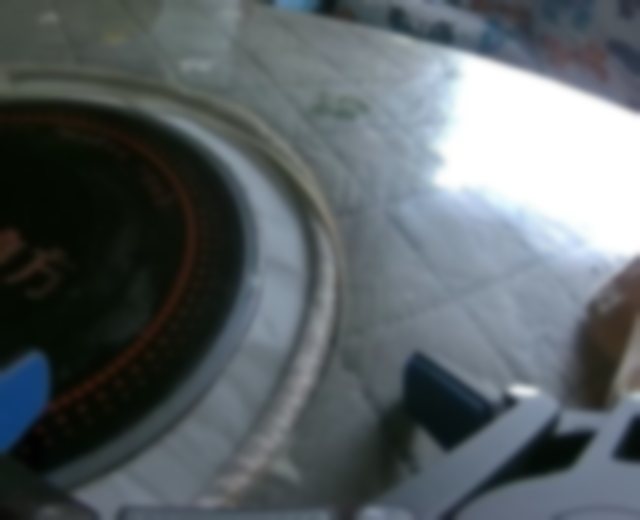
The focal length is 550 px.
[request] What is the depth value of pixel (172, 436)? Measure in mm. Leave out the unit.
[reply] 139
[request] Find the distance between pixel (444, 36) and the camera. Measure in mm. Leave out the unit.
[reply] 1377
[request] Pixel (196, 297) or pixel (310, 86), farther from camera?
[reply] pixel (310, 86)
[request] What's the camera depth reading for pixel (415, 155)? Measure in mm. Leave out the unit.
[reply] 265
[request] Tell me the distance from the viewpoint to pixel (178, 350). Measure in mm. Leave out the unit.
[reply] 160
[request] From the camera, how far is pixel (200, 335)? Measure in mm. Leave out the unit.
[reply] 166
